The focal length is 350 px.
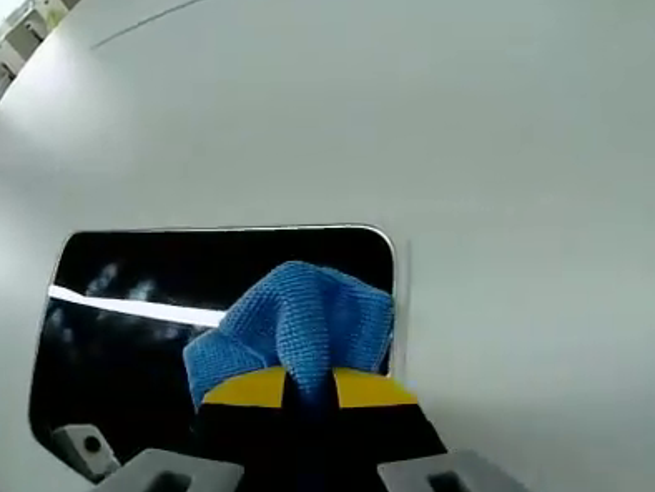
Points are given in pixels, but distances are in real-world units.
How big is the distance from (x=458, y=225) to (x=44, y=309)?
26.9 cm

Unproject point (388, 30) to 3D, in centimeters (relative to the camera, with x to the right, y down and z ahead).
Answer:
(4.7, -15.2, 21.4)

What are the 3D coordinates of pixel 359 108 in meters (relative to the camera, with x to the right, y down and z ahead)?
(0.020, -0.078, 0.189)

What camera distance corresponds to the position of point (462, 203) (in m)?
0.153

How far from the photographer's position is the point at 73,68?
362mm

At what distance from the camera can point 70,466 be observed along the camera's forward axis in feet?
0.449

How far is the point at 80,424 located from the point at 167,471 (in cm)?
15.7

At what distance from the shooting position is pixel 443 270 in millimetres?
144

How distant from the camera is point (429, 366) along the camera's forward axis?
13.0cm

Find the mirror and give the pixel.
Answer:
[138,341]

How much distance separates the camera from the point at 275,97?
211 millimetres

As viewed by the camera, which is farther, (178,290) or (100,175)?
(100,175)

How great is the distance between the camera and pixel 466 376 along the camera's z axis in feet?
0.412

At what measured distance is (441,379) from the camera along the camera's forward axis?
5.01 inches

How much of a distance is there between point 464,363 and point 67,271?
9.63 inches

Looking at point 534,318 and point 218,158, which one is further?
point 218,158

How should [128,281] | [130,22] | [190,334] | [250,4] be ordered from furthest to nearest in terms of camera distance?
[130,22], [250,4], [128,281], [190,334]

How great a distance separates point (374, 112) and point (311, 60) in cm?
7.2
